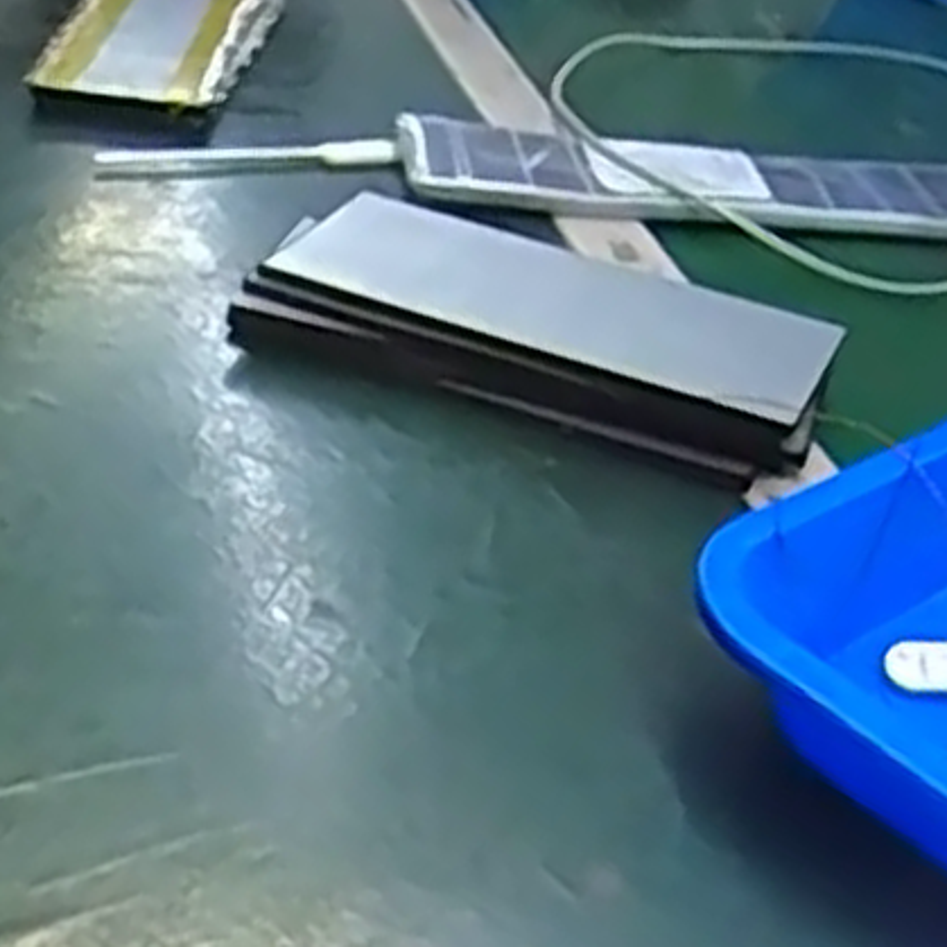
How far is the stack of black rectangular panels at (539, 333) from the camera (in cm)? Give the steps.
Endpoints: (245, 274), (813, 431)
Actual span ≈ 21.7 cm
Span in pixels = sqrt((813 - 245)^2 + (431 - 274)^2) = 589 px
Focal length ≈ 1650 px
Distance = focal length * actual span / span in pixels = 1650 * 21.7 / 589 = 60.8 cm
